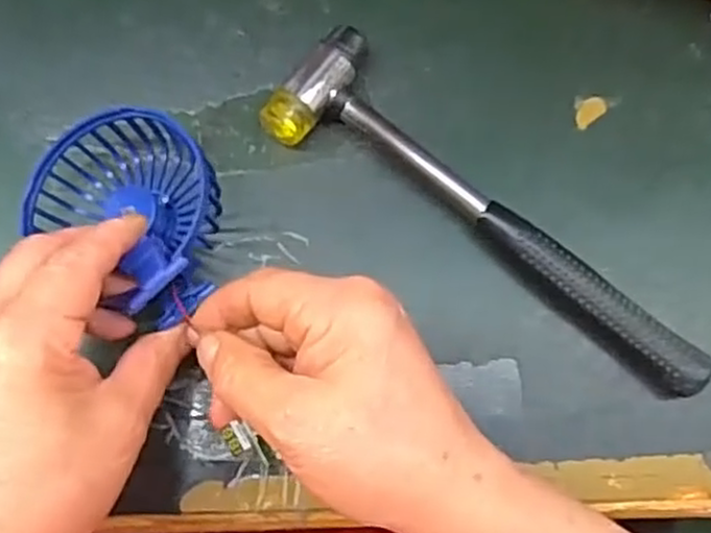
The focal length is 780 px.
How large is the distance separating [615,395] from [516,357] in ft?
0.161

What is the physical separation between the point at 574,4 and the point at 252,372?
0.843 feet

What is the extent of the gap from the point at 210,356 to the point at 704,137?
26.5 centimetres

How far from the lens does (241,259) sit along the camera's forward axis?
37.0 cm

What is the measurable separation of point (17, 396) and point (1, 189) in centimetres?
15.1

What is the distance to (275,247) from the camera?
1.223ft

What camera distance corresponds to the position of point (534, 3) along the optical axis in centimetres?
39.9

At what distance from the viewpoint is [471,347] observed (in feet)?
1.214

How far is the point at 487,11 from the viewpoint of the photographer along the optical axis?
39.7cm

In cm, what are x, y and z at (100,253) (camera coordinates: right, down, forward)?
(-9.6, -0.5, 28.7)

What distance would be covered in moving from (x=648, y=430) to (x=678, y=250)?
3.44 inches

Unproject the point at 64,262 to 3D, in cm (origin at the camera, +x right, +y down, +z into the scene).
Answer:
(-10.7, -0.2, 27.8)

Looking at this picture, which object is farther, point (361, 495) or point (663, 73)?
point (663, 73)

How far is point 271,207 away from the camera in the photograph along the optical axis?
0.376 meters

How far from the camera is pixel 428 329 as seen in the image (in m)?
0.370

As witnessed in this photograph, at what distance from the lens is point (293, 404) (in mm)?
266

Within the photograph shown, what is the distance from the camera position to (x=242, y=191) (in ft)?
1.238

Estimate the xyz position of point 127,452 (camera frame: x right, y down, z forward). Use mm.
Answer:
(-83, 68, 277)

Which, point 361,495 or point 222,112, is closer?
point 361,495

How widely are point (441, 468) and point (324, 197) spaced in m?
0.160

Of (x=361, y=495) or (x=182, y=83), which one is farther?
(x=182, y=83)
